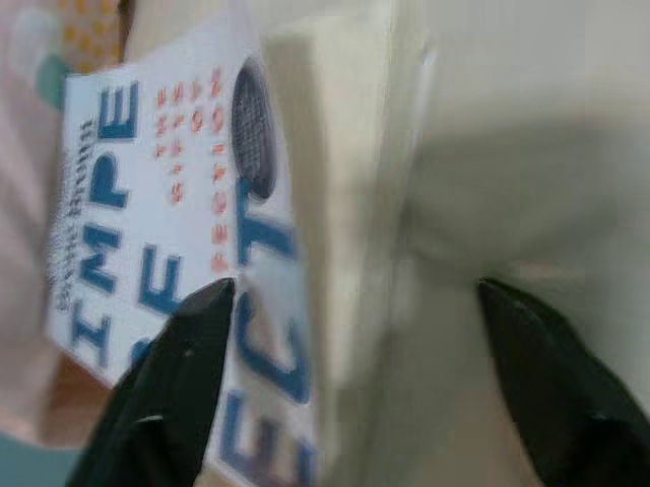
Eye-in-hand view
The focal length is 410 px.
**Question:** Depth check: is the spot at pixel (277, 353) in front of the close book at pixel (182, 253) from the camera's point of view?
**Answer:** yep

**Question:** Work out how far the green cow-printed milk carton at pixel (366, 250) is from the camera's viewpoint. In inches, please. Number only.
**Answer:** no green cow-printed milk carton in view

